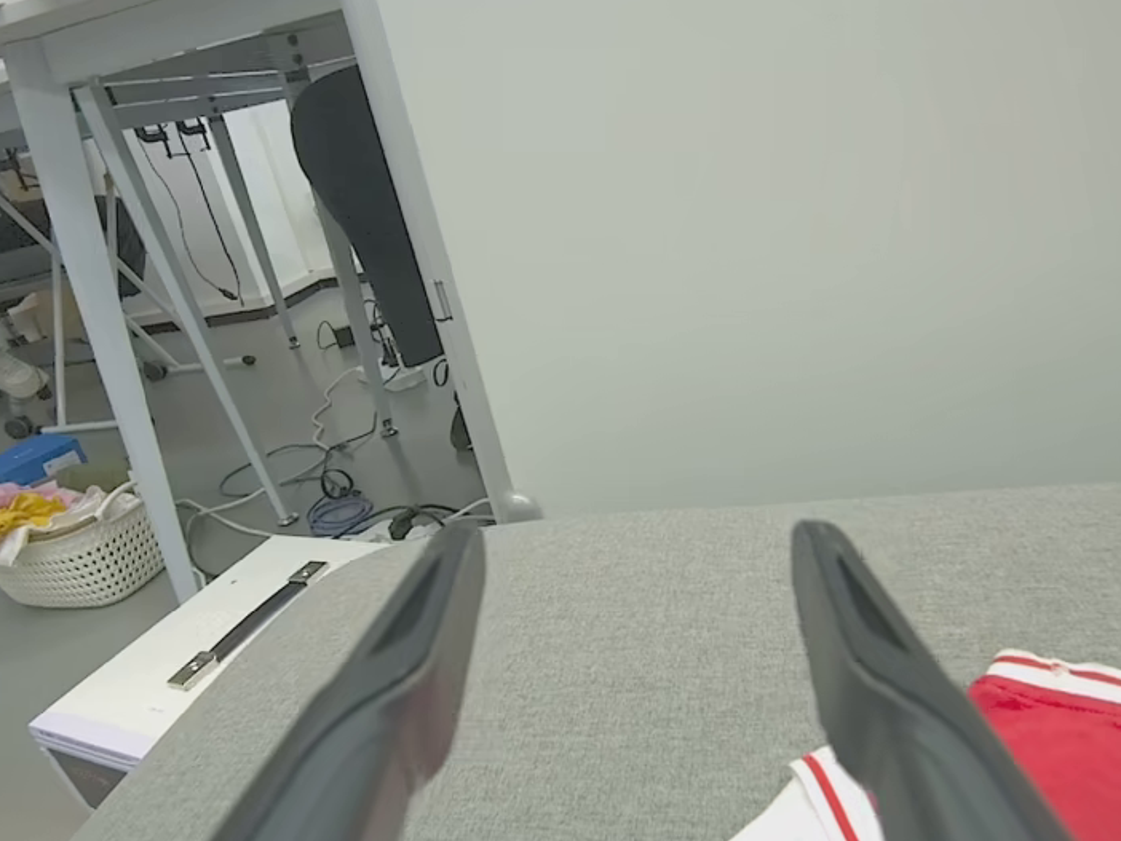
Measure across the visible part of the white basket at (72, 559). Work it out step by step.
Real size ≈ 12.7 cm
Endpoints: (63, 533), (90, 607)
Size in pixels = √((90 - 63)² + (607 - 533)²) = 79 px
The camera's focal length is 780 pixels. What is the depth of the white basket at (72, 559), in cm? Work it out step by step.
Depth = focal length × real size / size in pixels = 780 × 12.7 / 79 = 125.4 cm
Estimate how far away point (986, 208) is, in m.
0.537
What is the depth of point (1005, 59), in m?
0.488
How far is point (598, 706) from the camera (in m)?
0.311
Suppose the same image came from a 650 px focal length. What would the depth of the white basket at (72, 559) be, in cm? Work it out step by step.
Depth = focal length × real size / size in pixels = 650 × 12.7 / 79 = 104.5 cm
